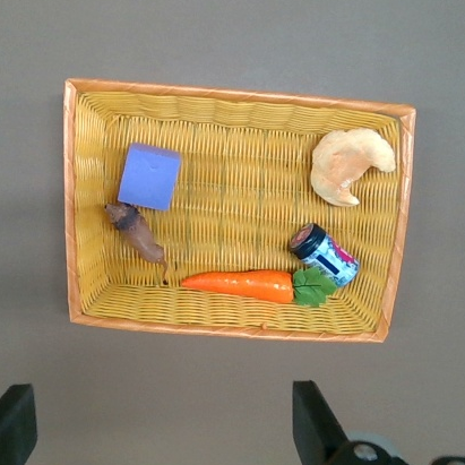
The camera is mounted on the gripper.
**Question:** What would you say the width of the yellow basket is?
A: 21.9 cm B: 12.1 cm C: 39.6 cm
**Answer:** C

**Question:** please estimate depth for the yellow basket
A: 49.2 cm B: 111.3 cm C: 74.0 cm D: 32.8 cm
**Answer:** A

